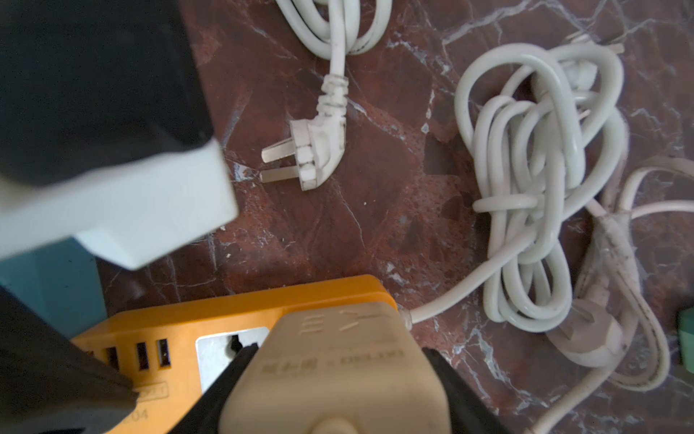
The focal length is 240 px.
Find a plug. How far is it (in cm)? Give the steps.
Position in the image: (314, 143)
Opposite edges: (293, 120), (340, 160)
Apparent size = √((340 - 293)² + (160 - 120)²) = 62 px
Actual size ≈ 3.0 cm
Distance = focal length × actual size / apparent size = 240 × 3.0 / 62 = 11.6 cm
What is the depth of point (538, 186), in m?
0.133
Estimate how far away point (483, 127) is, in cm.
14.3
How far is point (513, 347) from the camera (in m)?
0.175
